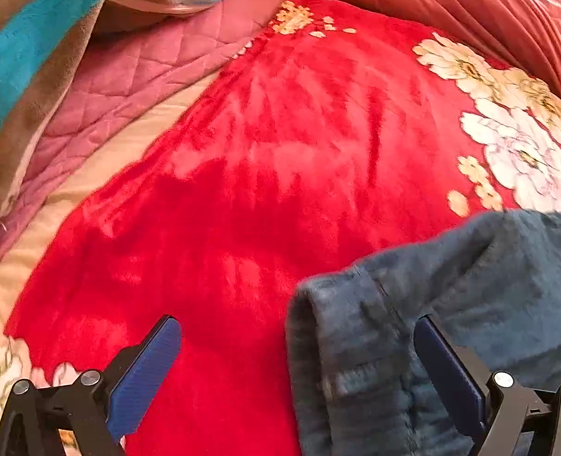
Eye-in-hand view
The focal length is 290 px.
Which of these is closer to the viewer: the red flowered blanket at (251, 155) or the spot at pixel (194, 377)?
spot at pixel (194, 377)
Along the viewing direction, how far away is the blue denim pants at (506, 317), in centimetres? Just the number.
10.4
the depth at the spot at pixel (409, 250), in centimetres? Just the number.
11.8
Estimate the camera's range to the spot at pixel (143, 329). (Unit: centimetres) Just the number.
12.9
